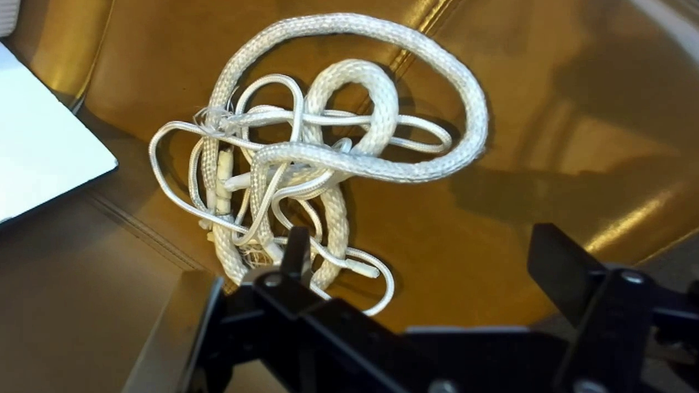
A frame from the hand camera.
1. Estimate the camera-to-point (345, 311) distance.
approximately 3.8 inches
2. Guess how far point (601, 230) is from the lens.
approximately 11.7 inches
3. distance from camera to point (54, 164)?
approximately 12.2 inches
